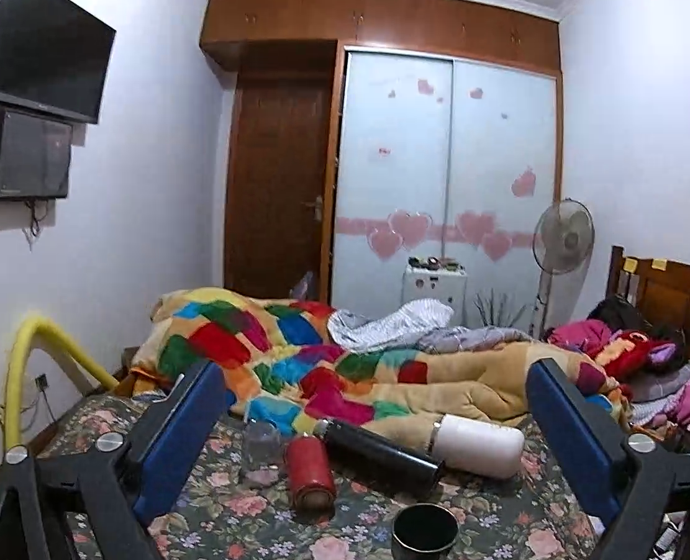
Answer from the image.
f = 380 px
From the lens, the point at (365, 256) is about 234 cm away.
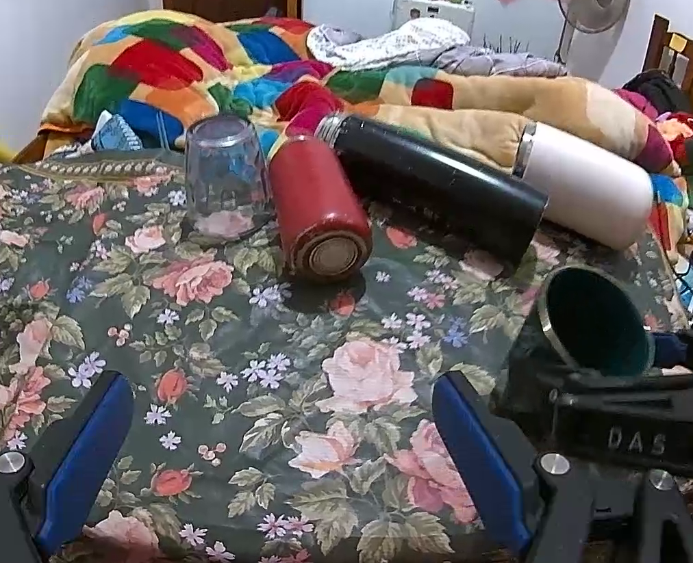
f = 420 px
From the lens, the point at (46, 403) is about 20 cm away.
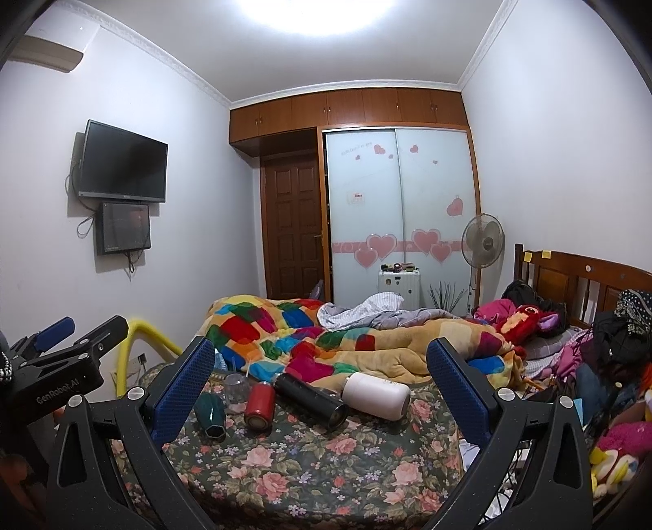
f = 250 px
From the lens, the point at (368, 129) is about 207 cm away.
